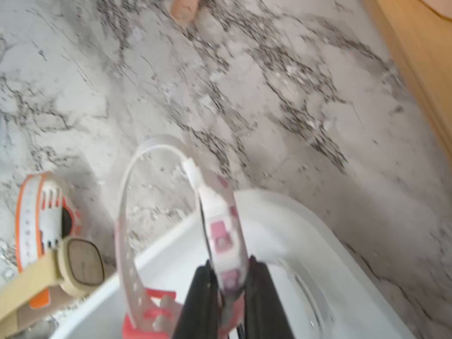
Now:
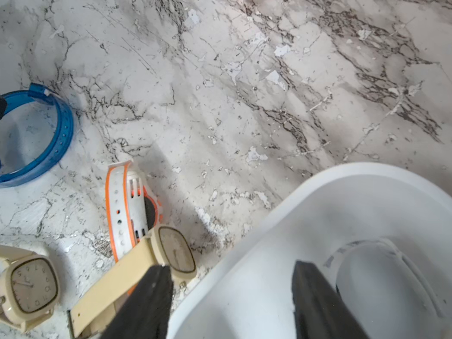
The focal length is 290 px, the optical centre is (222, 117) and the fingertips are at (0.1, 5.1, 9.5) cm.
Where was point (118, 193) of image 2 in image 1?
[31, 203]
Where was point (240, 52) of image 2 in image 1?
[177, 74]
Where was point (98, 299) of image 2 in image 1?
out of view
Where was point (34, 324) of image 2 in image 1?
out of view
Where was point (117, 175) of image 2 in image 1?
[33, 185]
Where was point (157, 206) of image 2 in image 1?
[75, 218]
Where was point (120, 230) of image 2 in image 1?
[28, 241]
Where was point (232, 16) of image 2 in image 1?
[174, 38]
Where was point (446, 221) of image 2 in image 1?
[324, 253]
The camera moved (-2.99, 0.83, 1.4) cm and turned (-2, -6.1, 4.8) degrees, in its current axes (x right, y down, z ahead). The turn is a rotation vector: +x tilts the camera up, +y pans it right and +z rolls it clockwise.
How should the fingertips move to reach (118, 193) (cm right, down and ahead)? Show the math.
Same point in image 1: (31, 203)
Lens distortion: small
With the camera's turn undone = (31, 203) rotated by (2, 6.1, -4.8) degrees = (81, 201)
Disparity in x = 81 − 118 = -37 px
Pixels from centre = 81 − 222 = -141 px
Depth = (focal length × move right − pixels from centre × move ahead) / disparity = (290 × (-2.99) − (-141) × 1.4) / (-37) = (-867.1 − (-197.4)) / (-37) = -669.7 / (-37) = 18.1 cm
Right of the camera ≈ -6.5 cm
Down from the camera ≈ 4.4 cm
From the fingertips = (right, down, depth) − fingertips = (-6.5, 4.4, 18.1) − (0.1, 5.1, 9.5) = (-6.6, -0.7, 8.6) cm
Would the fingertips close on that exact spot? no
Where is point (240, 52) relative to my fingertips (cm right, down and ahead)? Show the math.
Same point in image 1: (177, 74)
Lens distortion: small
With the camera's turn undone = (177, 74) rotated by (2, 6.1, -4.8) degrees = (204, 67)
Disparity in x = 204 − 240 = -36 px
Pixels from centre = 204 − 222 = -18 px
Depth = (focal length × move right − pixels from centre × move ahead) / disparity = (290 × (-2.99) − (-18) × 1.4) / (-36) = (-867.1 − (-25.2)) / (-36) = -841.9 / (-36) = 23.4 cm
Right of the camera ≈ 1.5 cm
Down from the camera ≈ -4.9 cm
From the fingertips = (right, down, depth) − fingertips = (1.5, -4.9, 23.4) − (0.1, 5.1, 9.5) = (1.4, -10.0, 13.9) cm
Would the fingertips close on that exact spot? no
